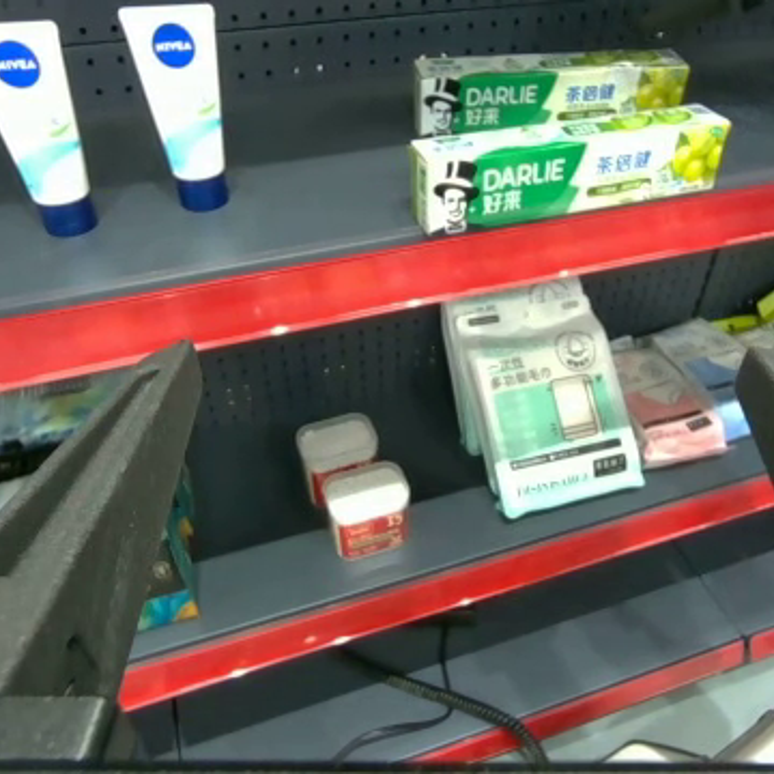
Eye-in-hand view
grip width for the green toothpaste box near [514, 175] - 5.7 cm
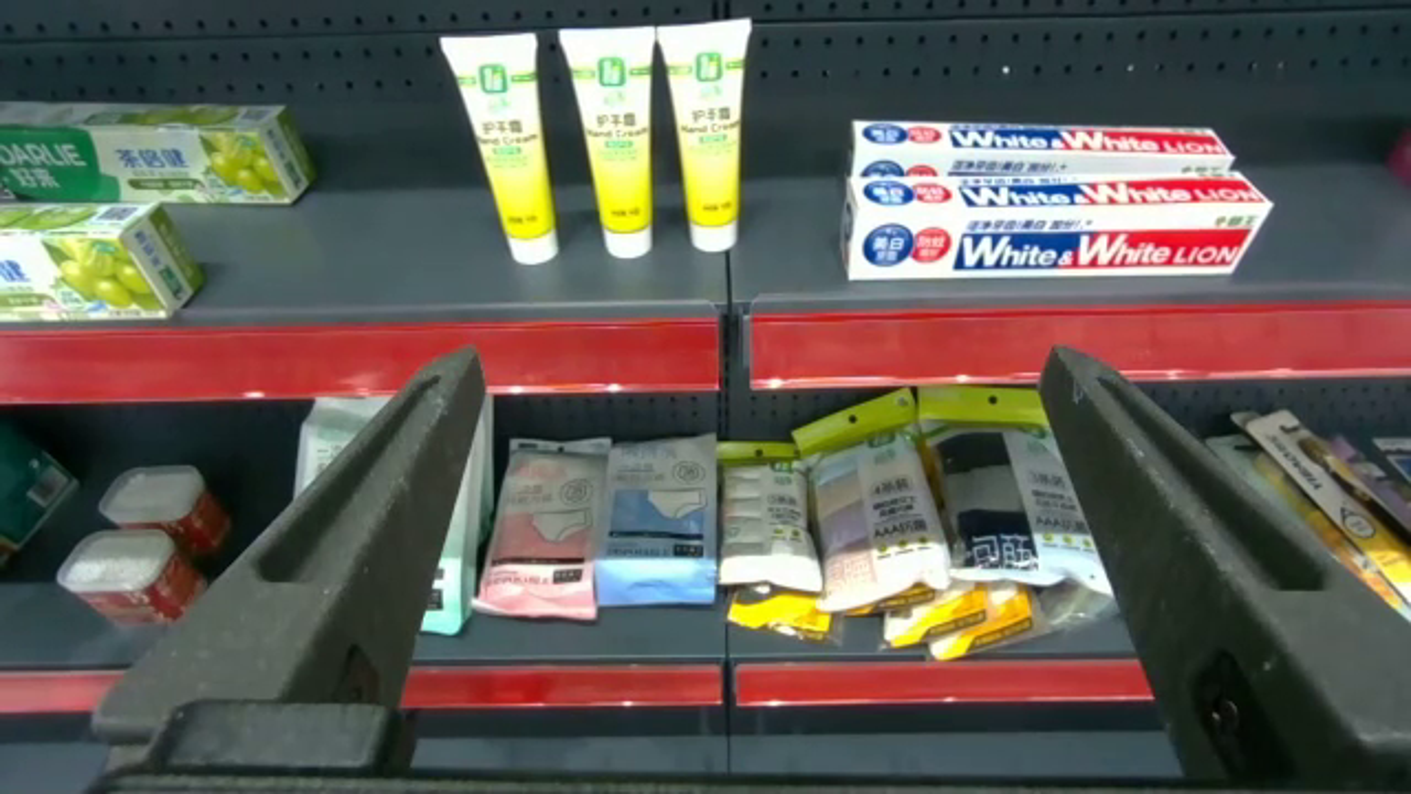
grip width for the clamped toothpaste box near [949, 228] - 5.1 cm
